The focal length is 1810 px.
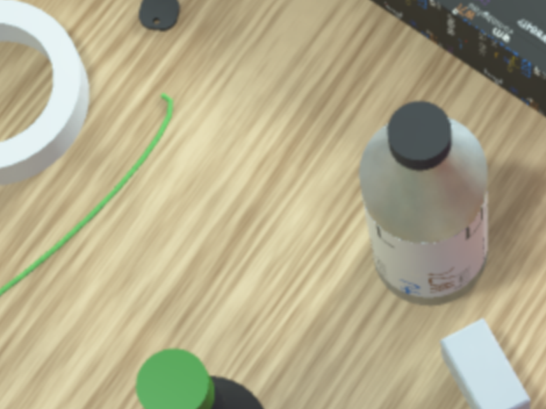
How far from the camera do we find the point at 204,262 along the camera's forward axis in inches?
39.60

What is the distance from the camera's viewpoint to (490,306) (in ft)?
3.209

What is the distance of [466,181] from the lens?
86.8cm

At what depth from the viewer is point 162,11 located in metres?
1.061

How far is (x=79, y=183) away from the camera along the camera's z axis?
1032 millimetres
